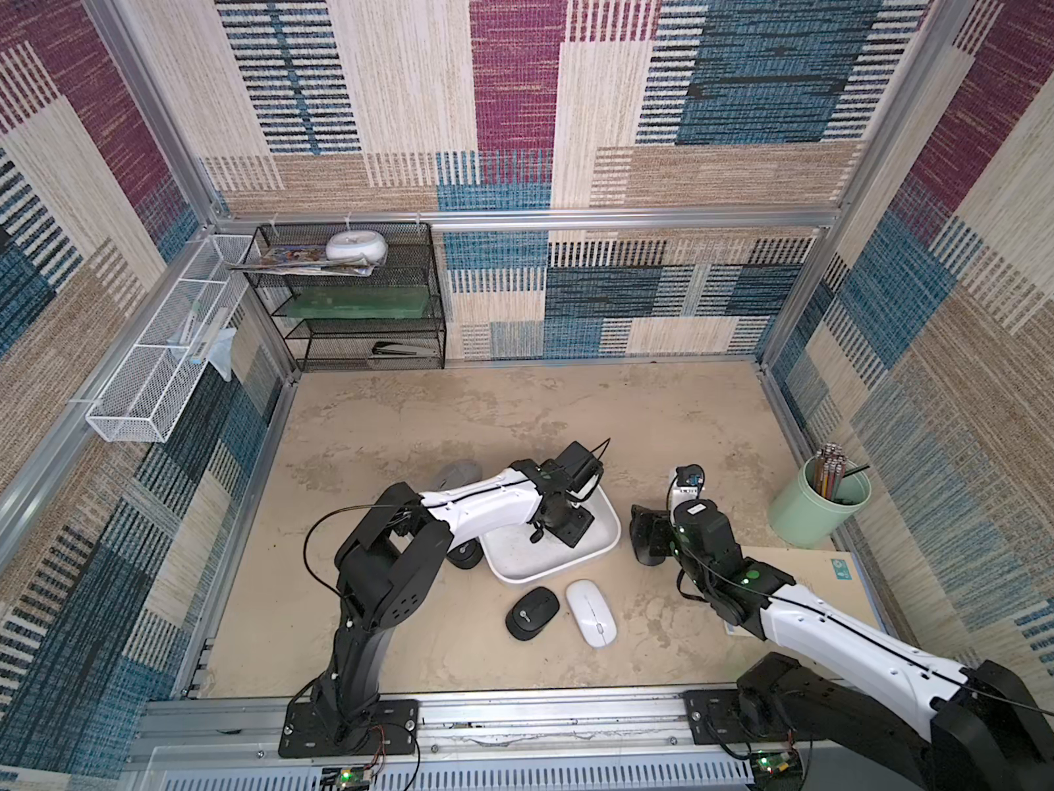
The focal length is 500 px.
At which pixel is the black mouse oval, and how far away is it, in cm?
(530, 612), 83.5 cm
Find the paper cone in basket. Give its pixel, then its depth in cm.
(219, 343), 80.1 cm
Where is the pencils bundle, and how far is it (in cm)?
(831, 468), 83.0 cm
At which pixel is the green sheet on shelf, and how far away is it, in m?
(305, 302), 1.013 m
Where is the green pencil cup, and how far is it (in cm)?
(813, 509), 83.0 cm
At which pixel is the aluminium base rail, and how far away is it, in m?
(698, 739), 0.729 m
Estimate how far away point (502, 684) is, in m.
0.793
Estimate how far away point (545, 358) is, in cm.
126.3
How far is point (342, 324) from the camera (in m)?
1.169
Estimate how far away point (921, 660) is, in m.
0.469
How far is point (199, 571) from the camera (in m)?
0.907
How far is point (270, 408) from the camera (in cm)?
119.4
